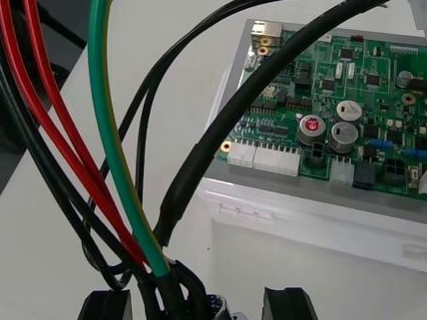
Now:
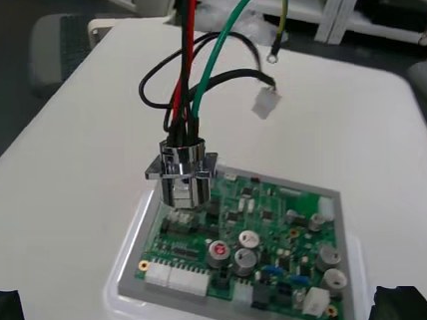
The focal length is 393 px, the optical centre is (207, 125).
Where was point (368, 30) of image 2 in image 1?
out of view
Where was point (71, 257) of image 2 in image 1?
[164, 139]
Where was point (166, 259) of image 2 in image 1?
[250, 138]
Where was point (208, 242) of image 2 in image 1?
[298, 117]
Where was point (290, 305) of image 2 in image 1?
[403, 184]
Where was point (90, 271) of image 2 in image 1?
[184, 152]
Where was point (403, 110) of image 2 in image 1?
out of view
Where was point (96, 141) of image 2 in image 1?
[176, 18]
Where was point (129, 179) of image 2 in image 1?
[214, 55]
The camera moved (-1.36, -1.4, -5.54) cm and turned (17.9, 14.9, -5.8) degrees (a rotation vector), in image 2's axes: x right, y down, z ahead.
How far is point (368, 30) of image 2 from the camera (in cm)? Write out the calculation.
In image 1: out of view, so can't triangulate
Depth ≈ 258.0 cm
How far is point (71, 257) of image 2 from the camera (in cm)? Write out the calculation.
In image 1: (164, 139)
Lens distortion: small
Without the rotation = (164, 139) rotated by (-17.9, -14.9, 5.8) degrees = (40, 263)
Parallax in x = 40 - 71 = -31 px
Pixels from centre = 40 - 207 = -167 px
Depth = (focal length * move right - pixels from centre * move ahead) / parallax = (393 * (-1.36) - (-167) * (-5.54)) / (-31) = (-534.48 - 925.18) / (-31) = -1459.66 / (-31) = 47.1 cm
